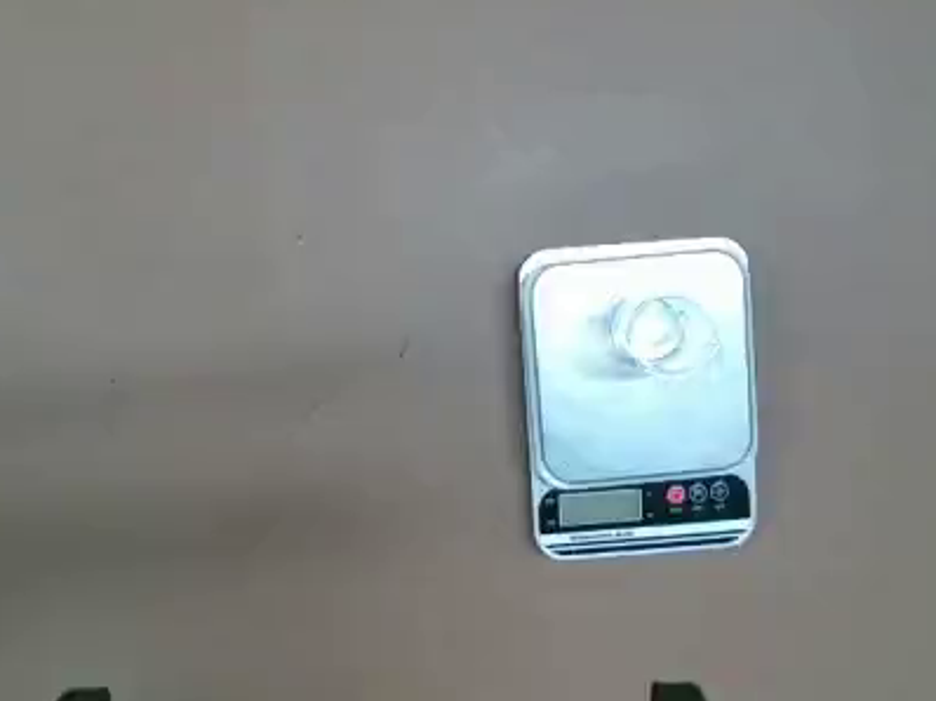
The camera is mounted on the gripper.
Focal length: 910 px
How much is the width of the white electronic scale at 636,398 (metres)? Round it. Something like 0.15m.
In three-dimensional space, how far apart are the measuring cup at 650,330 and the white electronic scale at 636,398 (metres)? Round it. Estimated: 0.04m.
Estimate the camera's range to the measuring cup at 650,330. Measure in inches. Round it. The camera is 22in from the measuring cup at 650,330.
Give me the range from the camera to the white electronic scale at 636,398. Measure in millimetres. It's about 577mm away.
